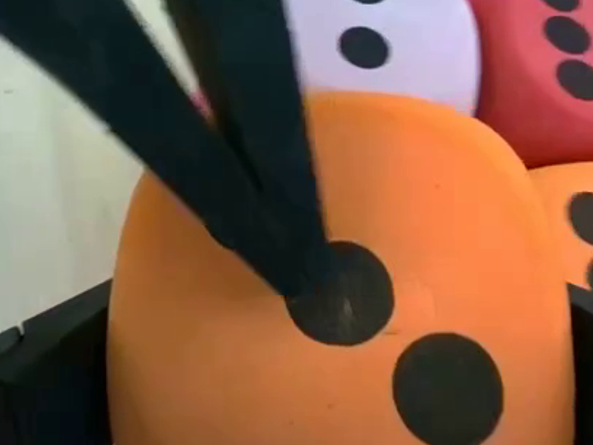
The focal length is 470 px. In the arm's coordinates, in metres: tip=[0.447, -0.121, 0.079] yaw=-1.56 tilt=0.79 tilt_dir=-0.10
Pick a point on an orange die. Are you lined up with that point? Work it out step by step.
Orange die: at (409, 223)
Where the gripper would land, going straight down: (335, 286)
Offset right in the picture ≈ 0.005 m
Offset up in the picture ≈ 0.002 m
Picture right, in the arm's axes = (cos(yaw), sin(yaw)) = (cos(-1.56), sin(-1.56)) = (0.011, -1.000)
Picture up, in the arm's axes = (-sin(yaw), cos(yaw)) = (1.000, 0.011)
Move = offset right × picture right + offset up × picture up = 0.005 × (0.011, -1.000) + 0.002 × (1.000, 0.011) = (0.002, -0.005) m
New position = tip + move = (0.447, -0.121) + (0.002, -0.005) = (0.449, -0.126) m
Distance to move = √(0.002² + (-0.005)²) = 0.005 m
Lined up (within 0.02 m)? 0.005 < 0.02, so yes
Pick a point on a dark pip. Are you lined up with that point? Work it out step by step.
Dark pip: at (358, 309)
Where the gripper would land, going straight down: (335, 286)
Offset right in the picture ≈ -0.003 m
Offset up in the picture ≈ -0.012 m
Picture right, in the arm's axes = (cos(yaw), sin(yaw)) = (cos(-1.56), sin(-1.56)) = (0.011, -1.000)
Picture up, in the arm's axes = (-sin(yaw), cos(yaw)) = (1.000, 0.011)
Move = offset right × picture right + offset up × picture up = -0.003 × (0.011, -1.000) + (-0.012) × (1.000, 0.011) = (-0.012, 0.003) m
New position = tip + move = (0.447, -0.121) + (-0.012, 0.003) = (0.435, -0.118) m
Distance to move = √((-0.012)² + 0.003²) = 0.012 m
Lined up (within 0.02 m)? 0.012 < 0.02, so yes
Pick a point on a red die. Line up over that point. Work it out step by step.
Red die: at (590, 54)
Where the gripper would land, going straight down: (335, 286)
Offset right in the picture ≈ 0.094 m
Offset up in the picture ≈ 0.087 m
Picture right, in the arm's axes = (cos(yaw), sin(yaw)) = (cos(-1.56), sin(-1.56)) = (0.011, -1.000)
Picture up, in the arm's axes = (-sin(yaw), cos(yaw)) = (1.000, 0.011)
Move = offset right × picture right + offset up × picture up = 0.094 × (0.011, -1.000) + 0.087 × (1.000, 0.011) = (0.088, -0.093) m
New position = tip + move = (0.447, -0.121) + (0.088, -0.093) = (0.535, -0.214) m
Distance to move = √(0.088² + (-0.093)²) = 0.128 m
Lined up to begin with (within 0.02 m)? 0.128 ≥ 0.02, so no
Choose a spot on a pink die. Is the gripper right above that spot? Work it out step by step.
Pink die: at (372, 26)
Where the gripper would land, going straight down: (335, 286)
Offset right in the picture ≈ 0.015 m
Offset up in the picture ≈ 0.084 m
Picture right, in the arm's axes = (cos(yaw), sin(yaw)) = (cos(-1.56), sin(-1.56)) = (0.011, -1.000)
Picture up, in the arm's axes = (-sin(yaw), cos(yaw)) = (1.000, 0.011)
Move = offset right × picture right + offset up × picture up = 0.015 × (0.011, -1.000) + 0.084 × (1.000, 0.011) = (0.084, -0.014) m
New position = tip + move = (0.447, -0.121) + (0.084, -0.014) = (0.531, -0.135) m
Distance to move = √(0.084² + (-0.014)²) = 0.085 m
Lined up (within 0.02 m)? 0.085 ≥ 0.02, so no
